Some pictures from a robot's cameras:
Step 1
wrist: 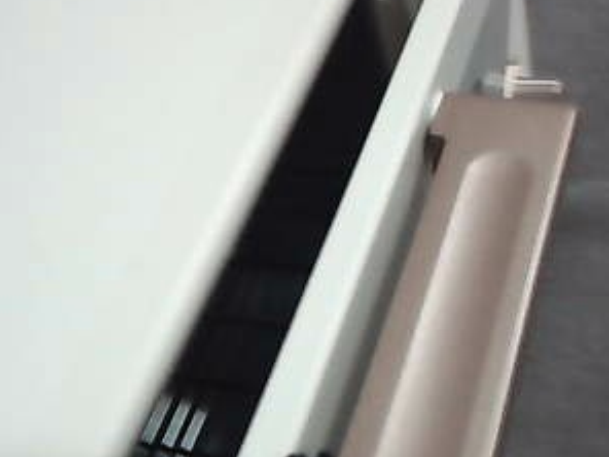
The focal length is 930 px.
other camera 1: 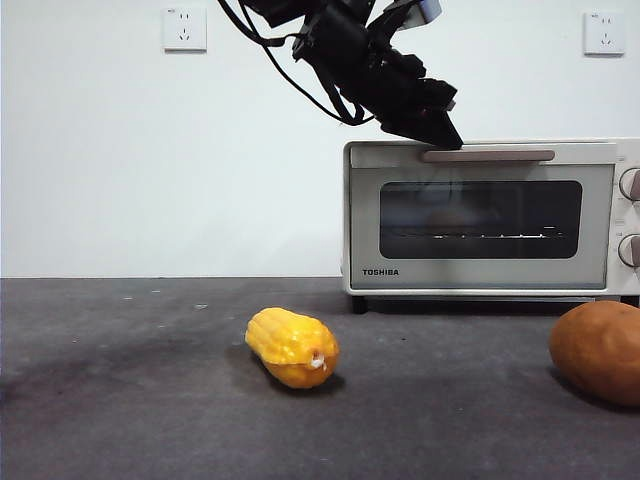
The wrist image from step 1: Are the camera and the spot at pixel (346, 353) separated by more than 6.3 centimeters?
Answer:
yes
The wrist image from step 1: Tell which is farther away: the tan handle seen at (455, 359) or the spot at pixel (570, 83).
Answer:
the spot at pixel (570, 83)
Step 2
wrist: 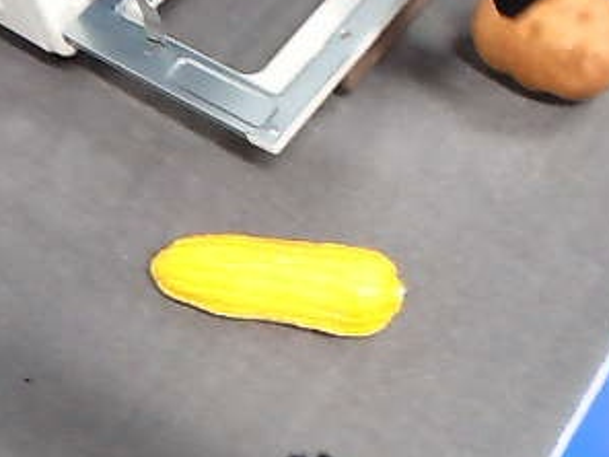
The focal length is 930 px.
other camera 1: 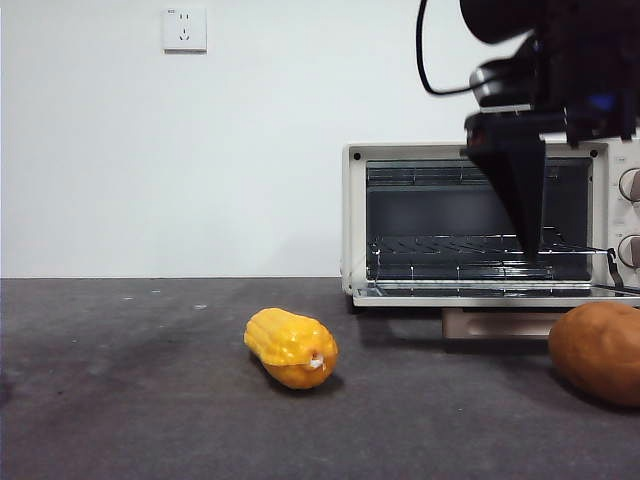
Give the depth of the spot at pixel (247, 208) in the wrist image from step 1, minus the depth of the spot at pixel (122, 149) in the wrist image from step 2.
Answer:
-39.8 centimeters
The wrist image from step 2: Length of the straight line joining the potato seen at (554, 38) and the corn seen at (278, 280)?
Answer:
20.5 centimeters
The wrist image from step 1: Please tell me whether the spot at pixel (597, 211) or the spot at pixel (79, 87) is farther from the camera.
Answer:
the spot at pixel (597, 211)
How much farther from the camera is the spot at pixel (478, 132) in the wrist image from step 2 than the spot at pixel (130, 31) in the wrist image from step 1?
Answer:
35.0 centimeters
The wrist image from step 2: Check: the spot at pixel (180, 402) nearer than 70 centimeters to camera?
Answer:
yes
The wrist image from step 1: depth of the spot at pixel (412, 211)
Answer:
17.3 centimeters
